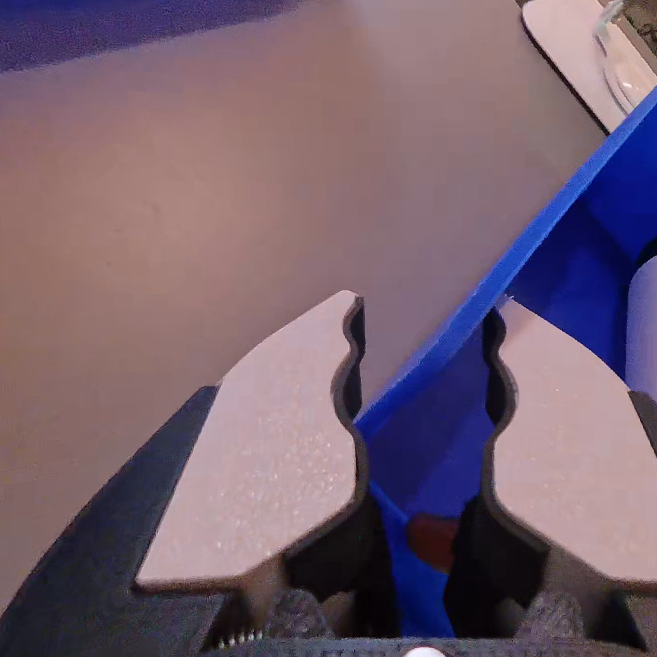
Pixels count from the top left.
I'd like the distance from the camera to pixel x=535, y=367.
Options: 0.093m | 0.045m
0.093m
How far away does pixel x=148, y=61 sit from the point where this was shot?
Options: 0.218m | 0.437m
0.218m
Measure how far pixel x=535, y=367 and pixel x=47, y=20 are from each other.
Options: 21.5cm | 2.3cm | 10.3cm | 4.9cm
21.5cm
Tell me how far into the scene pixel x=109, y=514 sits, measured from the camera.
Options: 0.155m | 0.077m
0.077m
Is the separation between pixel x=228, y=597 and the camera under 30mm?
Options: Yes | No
No
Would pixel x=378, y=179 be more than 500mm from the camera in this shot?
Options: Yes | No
No
